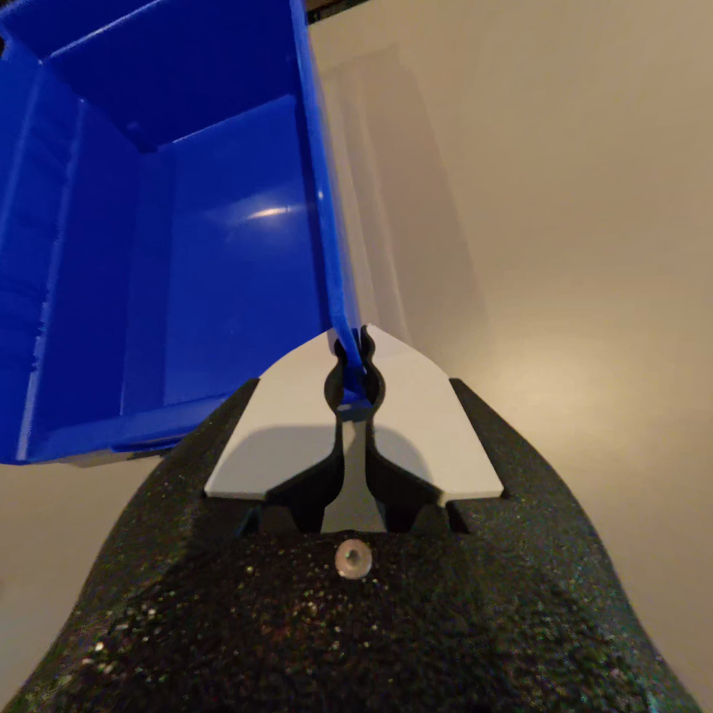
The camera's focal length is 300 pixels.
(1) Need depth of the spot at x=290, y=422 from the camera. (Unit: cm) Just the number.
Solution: 8.0
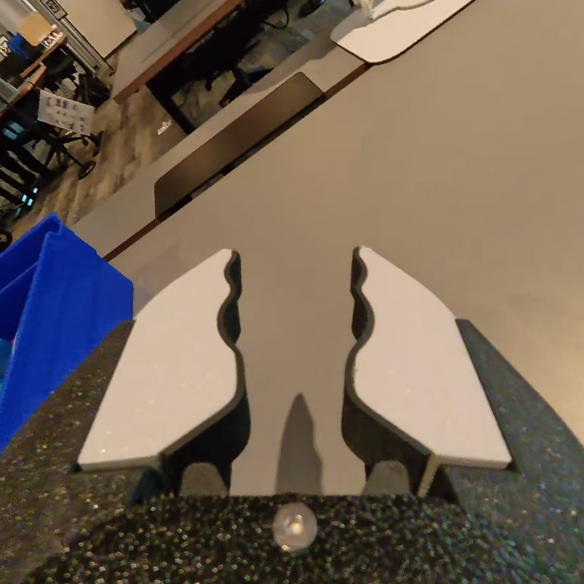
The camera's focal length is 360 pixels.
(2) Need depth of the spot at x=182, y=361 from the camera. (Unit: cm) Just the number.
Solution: 8.2
